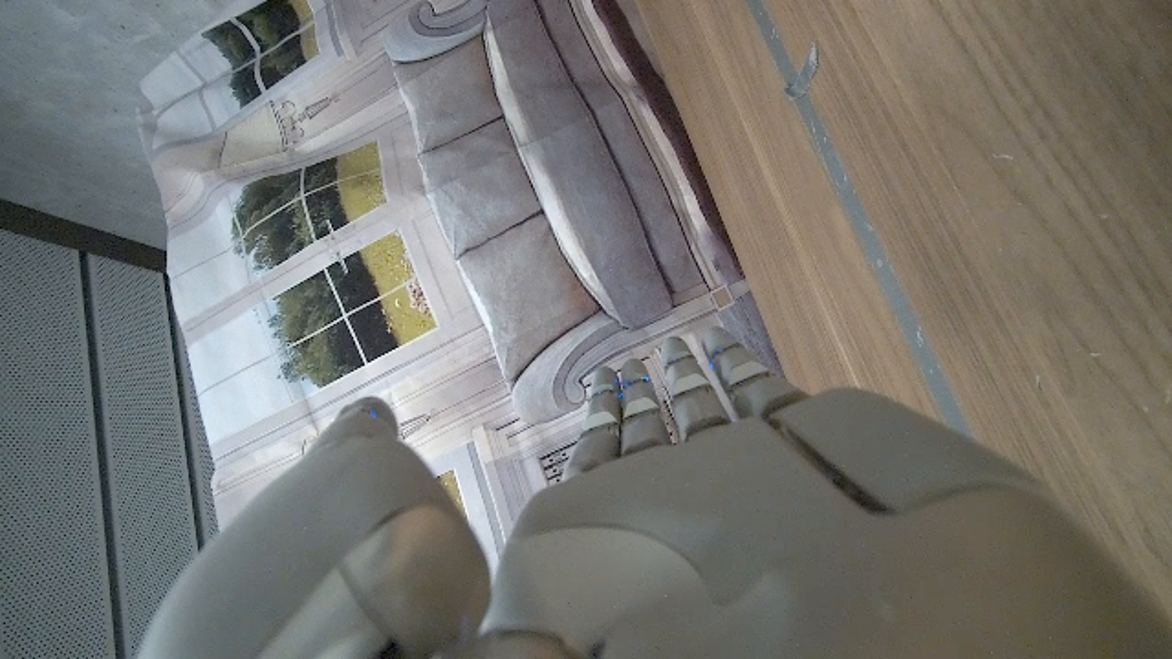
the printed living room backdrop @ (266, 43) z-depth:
78.2 cm.
